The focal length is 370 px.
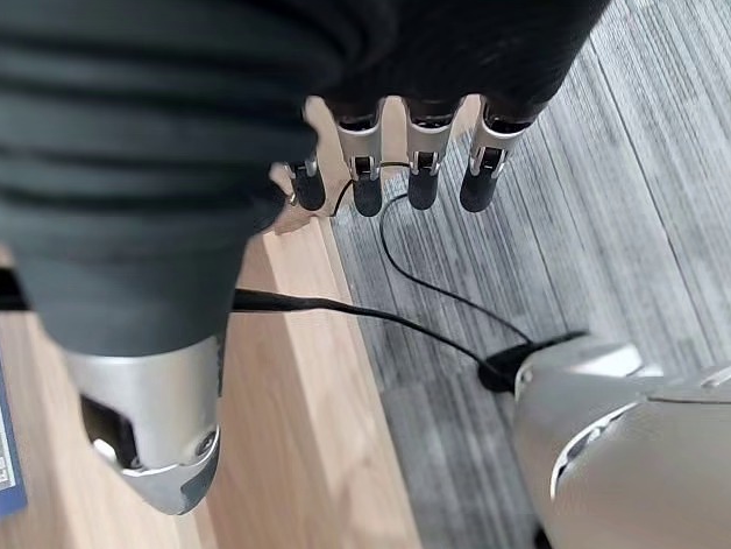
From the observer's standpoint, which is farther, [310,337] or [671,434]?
[310,337]

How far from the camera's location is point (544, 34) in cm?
7.8

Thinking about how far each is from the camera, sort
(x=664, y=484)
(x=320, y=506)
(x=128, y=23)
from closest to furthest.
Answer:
1. (x=128, y=23)
2. (x=664, y=484)
3. (x=320, y=506)

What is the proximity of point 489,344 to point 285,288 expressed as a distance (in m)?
0.373

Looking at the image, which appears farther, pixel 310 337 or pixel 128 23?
pixel 310 337

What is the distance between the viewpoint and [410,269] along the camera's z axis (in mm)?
689

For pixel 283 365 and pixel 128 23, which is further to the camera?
pixel 283 365

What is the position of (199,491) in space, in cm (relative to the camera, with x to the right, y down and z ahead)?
(-3.4, 4.5, 7.3)

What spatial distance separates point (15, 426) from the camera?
27.2cm

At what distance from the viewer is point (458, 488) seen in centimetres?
62.9

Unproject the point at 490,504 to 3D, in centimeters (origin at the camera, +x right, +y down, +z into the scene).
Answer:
(20.8, 38.3, 61.4)

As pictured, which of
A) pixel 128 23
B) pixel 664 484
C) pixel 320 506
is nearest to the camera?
pixel 128 23

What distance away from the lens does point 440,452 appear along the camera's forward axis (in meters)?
0.642

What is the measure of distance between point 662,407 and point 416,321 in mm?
533

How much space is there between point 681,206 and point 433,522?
25.52 inches

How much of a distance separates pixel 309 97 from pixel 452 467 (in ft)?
2.289

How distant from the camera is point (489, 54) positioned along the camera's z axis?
81mm

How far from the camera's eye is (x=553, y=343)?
2.029ft

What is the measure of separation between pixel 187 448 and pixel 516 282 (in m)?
0.646

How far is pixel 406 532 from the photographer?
0.577m

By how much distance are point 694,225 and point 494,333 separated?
33.4cm

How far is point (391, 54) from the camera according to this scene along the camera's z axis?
7.6cm

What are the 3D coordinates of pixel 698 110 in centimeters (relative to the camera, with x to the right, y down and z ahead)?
(51.5, -25.3, 60.3)
